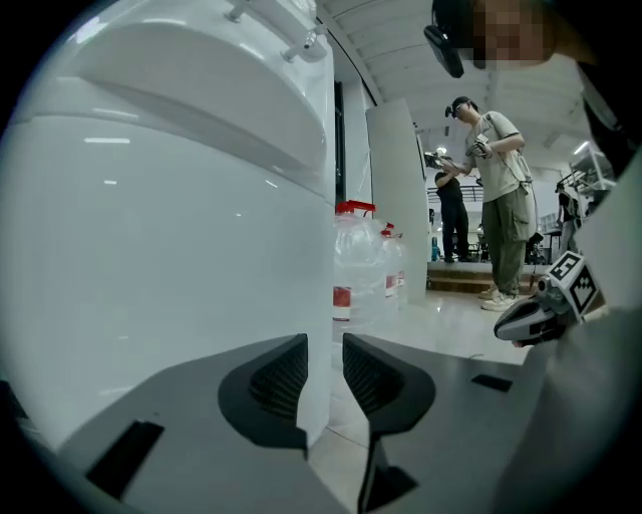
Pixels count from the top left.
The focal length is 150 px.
Question: Which is closer: pixel (314, 230), pixel (381, 363)?
Answer: Pixel (381, 363).

Question: Can you tell me which is farther away, pixel (398, 196) or pixel (285, 184)?
Answer: The more distant is pixel (398, 196).

Question: How far off is pixel (398, 196) from pixel (339, 359)? (Unit: centimetres)
Answer: Best guess: 115.3 centimetres.

Question: how far apart pixel (438, 337) and pixel (381, 363)
(Unit: centimetres)
Answer: Estimated: 70.9 centimetres.

Question: Need depth of pixel (339, 359) from the camera. (Unit: centimetres)
Answer: Roughly 37.9 centimetres from the viewpoint.

